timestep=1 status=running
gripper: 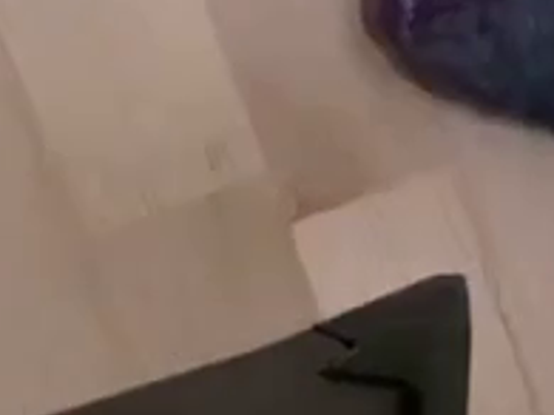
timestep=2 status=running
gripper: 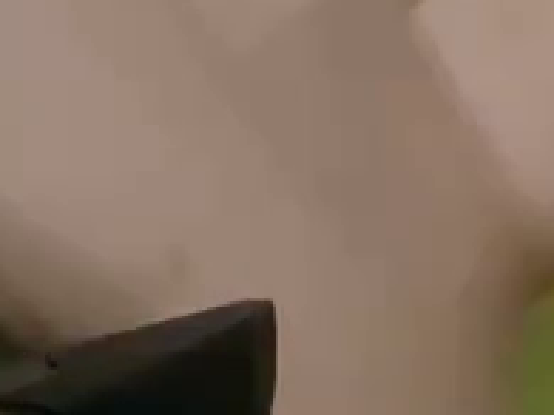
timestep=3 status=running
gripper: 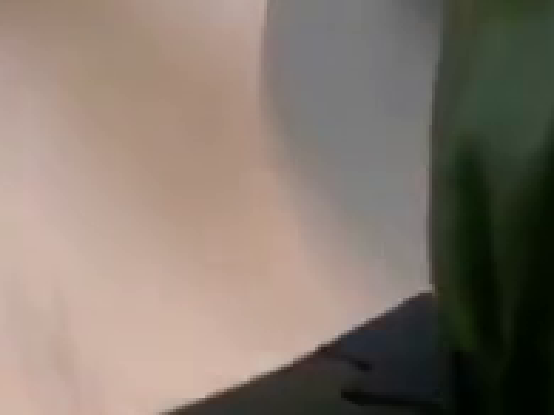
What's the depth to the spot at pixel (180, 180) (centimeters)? 36.4 centimeters.
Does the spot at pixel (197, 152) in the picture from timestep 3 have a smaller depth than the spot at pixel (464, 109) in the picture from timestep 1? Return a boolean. False
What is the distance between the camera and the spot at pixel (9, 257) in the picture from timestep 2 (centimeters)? 27.6 centimeters.
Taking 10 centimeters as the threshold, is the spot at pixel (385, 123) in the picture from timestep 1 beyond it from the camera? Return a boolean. True
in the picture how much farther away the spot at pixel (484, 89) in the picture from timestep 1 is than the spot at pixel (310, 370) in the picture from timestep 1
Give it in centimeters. 13.3 centimeters.
